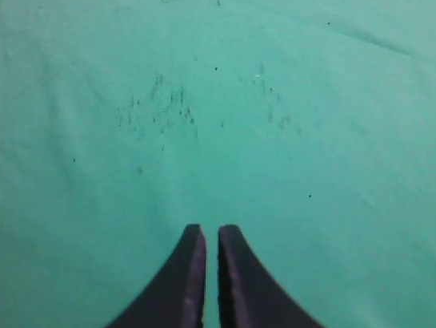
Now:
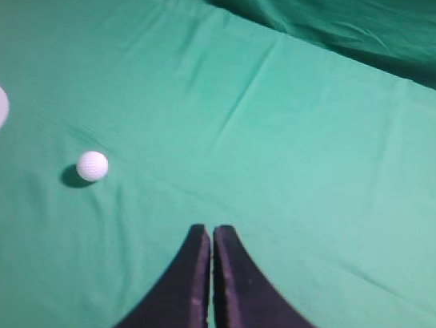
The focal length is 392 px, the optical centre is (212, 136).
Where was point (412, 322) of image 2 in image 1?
[423, 101]
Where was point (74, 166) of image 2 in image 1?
out of view
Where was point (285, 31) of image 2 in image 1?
out of view
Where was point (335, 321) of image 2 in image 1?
[305, 114]
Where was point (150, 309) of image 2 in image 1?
on the gripper
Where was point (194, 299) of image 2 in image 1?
on the gripper
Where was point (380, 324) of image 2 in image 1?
[373, 110]
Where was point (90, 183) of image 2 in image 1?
out of view
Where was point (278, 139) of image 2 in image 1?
out of view
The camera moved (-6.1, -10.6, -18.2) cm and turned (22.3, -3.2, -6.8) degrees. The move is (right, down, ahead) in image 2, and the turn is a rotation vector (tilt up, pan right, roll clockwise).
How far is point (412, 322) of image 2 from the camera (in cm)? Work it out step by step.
In image 1: (423, 101)
Lens distortion: small
Without the rotation = (423, 101) rotated by (-22.3, 3.2, 6.8) degrees = (459, 288)
Parallax in x = 459 − 412 = 47 px
Pixels from centre = 459 − 212 = 247 px
Depth = (focal length × move right − pixels from centre × move ahead) / parallax = (392 × (-6.1) − 247 × (-18.2)) / 47 = (-2391.2 − (-4495.4)) / 47 = 2104.2 / 47 = 44.8 cm
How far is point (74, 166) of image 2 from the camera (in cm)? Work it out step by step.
In image 1: out of view, so can't triangulate
Estimated depth ≈ 57.5 cm
